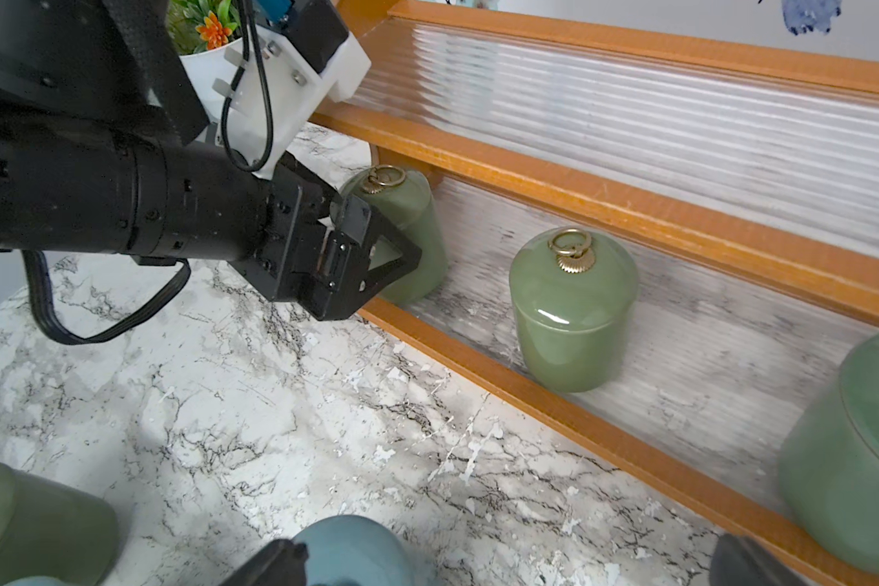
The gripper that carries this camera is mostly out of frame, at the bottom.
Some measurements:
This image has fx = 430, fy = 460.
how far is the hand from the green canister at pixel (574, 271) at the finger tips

6.5 inches.

